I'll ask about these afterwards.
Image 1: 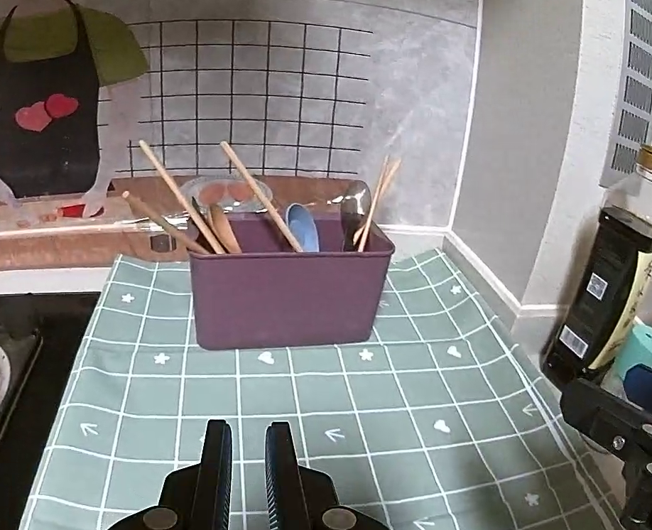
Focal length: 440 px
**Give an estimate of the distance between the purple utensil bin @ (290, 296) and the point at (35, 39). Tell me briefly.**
About 42.9 cm.

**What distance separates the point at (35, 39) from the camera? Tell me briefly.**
It's about 38.4 cm away.

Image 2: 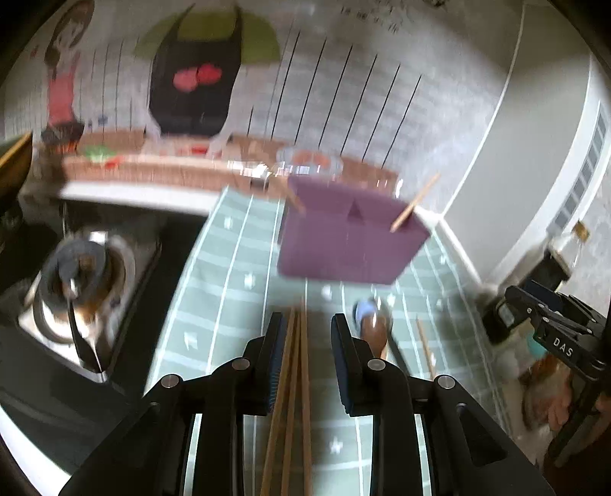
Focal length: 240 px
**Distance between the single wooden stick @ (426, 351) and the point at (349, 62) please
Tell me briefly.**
Roughly 43.8 cm in a straight line.

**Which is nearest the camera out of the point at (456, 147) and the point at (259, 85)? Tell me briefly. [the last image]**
Should be the point at (259, 85).

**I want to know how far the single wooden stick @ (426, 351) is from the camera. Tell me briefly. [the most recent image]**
The single wooden stick @ (426, 351) sits about 27.2 cm away.

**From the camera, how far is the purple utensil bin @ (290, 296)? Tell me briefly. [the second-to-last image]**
Roughly 40.0 cm.

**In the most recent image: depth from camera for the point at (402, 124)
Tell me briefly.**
Estimated at 33.2 cm.

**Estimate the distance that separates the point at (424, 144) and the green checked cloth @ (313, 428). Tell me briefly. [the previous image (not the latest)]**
Roughly 39.0 cm.

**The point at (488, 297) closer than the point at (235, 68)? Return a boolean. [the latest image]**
false

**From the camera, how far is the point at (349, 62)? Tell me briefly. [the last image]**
The point at (349, 62) sits about 26.2 cm away.

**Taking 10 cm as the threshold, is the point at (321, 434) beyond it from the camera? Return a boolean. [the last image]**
true

